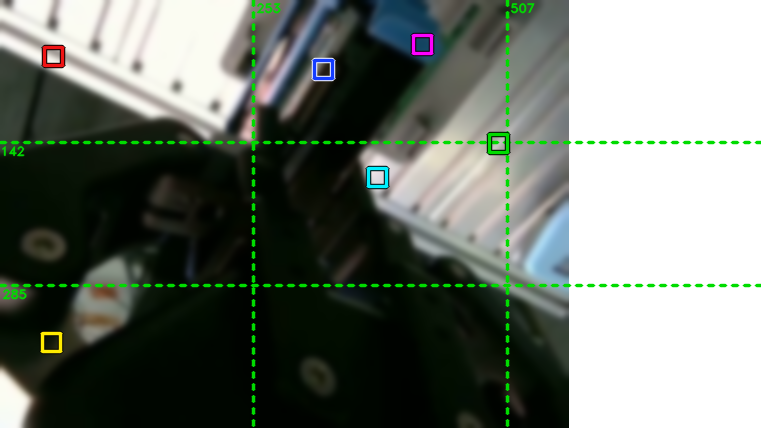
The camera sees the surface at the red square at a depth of 40.1 cm.
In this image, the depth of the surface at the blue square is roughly 13.3 cm.
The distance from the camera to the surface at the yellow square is 6.9 cm.
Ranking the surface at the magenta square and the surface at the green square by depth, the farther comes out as the surface at the green square.
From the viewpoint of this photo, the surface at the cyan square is 47.4 cm away.
